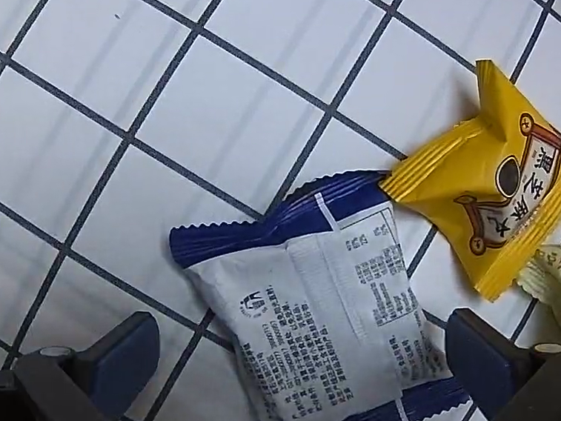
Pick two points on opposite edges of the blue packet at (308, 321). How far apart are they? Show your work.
Real size ≈ 5.1 cm
Opposite edges: (236, 349), (408, 284)
Size in the image = √((408 − 236)² + (349 − 284)²) = 184 px
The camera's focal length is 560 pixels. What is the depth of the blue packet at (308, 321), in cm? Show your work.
Distance = focal length × real size / size in the image = 560 × 5.1 / 184 = 15.5 cm
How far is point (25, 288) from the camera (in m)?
0.150
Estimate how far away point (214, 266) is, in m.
0.147
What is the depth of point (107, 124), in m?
0.154
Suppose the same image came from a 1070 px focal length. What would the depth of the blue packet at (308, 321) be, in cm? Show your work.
Distance = focal length × real size / size in the image = 1070 × 5.1 / 184 = 29.7 cm
